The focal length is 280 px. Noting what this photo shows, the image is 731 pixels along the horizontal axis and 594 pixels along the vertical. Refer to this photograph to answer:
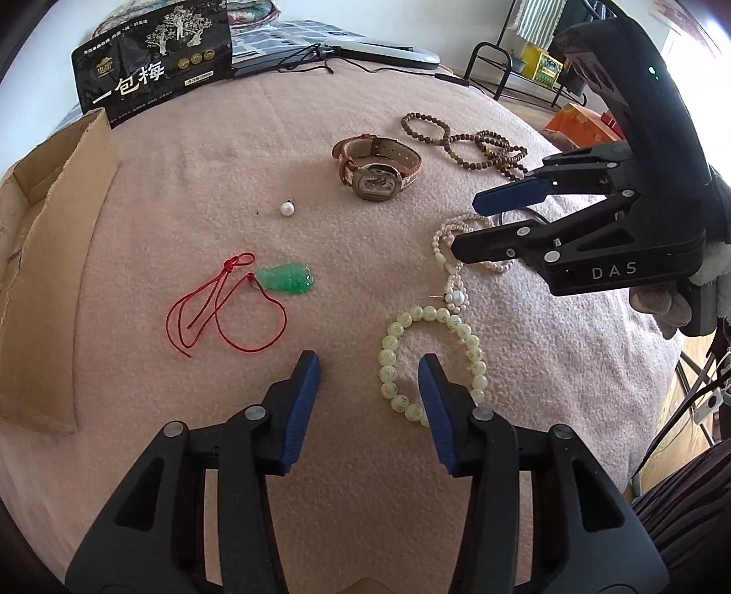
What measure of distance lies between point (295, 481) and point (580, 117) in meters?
1.822

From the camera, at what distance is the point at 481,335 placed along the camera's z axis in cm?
14.5

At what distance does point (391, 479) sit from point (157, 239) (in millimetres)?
186

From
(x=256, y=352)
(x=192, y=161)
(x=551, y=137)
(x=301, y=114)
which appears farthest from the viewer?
(x=551, y=137)

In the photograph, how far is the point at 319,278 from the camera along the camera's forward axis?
0.478 feet

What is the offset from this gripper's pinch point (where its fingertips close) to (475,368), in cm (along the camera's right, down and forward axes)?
(5.6, 0.7, 0.3)

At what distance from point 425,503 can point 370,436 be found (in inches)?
1.66

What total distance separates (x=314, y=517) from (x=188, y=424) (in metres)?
0.068

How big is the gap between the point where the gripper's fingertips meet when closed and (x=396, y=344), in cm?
1.7

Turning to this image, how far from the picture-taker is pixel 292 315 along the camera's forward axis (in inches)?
5.22

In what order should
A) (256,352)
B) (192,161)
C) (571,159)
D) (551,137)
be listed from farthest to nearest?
(551,137), (192,161), (571,159), (256,352)

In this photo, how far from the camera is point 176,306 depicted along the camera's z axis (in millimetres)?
122

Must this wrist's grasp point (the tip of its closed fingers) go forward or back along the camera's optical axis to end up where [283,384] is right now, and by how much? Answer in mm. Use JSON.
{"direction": "back", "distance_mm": 40}

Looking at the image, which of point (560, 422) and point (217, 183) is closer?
point (560, 422)

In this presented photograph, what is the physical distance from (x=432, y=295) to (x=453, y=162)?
0.482ft

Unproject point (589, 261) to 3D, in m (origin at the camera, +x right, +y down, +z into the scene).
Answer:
(0.085, -0.010, 0.083)

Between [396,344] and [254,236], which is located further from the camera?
[254,236]

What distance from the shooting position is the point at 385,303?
145mm

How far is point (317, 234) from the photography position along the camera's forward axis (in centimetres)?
16.0

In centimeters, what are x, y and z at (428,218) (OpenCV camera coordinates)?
(4.2, -4.7, 18.4)

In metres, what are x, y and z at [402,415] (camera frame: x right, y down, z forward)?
(0.016, 0.057, 0.117)

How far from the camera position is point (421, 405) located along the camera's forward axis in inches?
4.72

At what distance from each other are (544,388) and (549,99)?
316.9 centimetres

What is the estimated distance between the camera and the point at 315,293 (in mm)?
141

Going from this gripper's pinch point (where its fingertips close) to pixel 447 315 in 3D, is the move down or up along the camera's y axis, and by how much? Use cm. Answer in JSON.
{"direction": "up", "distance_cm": 2.0}

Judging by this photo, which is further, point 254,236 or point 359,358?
point 254,236

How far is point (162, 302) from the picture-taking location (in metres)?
0.122
